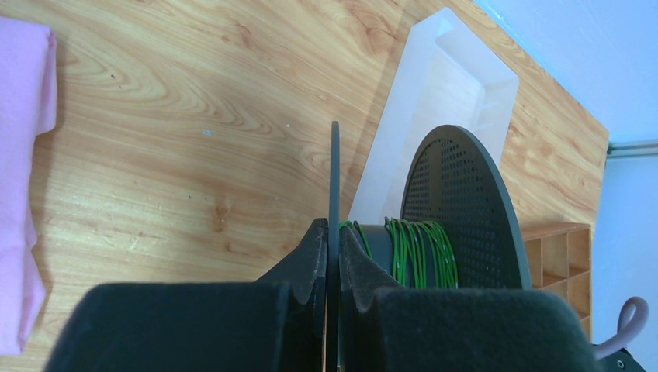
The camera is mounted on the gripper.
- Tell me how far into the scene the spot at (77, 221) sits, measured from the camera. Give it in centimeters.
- 26.6 cm
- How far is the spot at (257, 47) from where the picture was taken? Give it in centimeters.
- 34.1 cm
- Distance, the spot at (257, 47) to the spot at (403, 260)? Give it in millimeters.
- 277 mm
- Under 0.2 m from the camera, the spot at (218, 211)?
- no
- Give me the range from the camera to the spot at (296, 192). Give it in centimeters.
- 36.4 cm
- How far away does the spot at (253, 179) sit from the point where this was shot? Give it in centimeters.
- 34.0 cm
